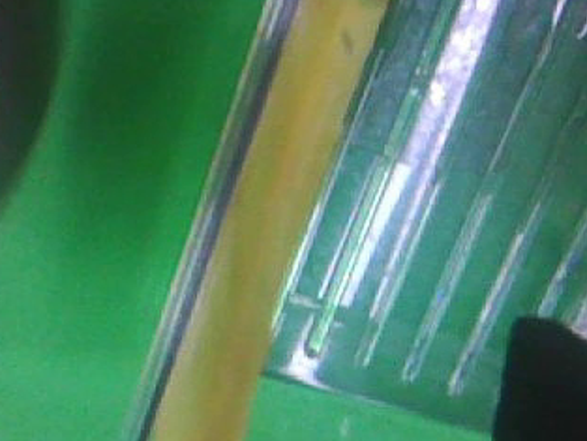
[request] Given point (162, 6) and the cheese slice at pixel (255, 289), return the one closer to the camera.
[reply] cheese slice at pixel (255, 289)
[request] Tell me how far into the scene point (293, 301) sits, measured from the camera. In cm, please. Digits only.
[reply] 19.5
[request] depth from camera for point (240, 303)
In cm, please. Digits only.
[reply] 11.6
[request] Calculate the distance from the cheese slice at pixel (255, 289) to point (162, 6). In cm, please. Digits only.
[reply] 7.2
